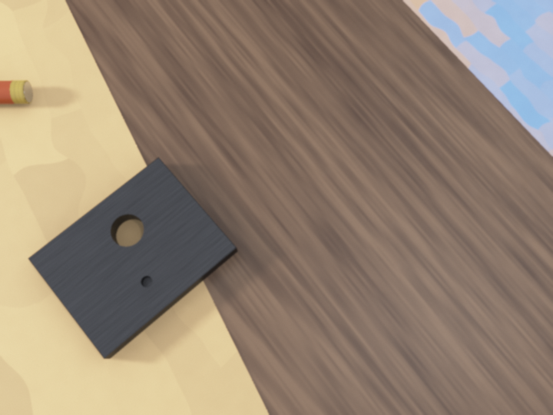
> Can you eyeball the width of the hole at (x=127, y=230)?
0.02 meters
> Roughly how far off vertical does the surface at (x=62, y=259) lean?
90°
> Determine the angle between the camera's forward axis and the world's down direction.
16°
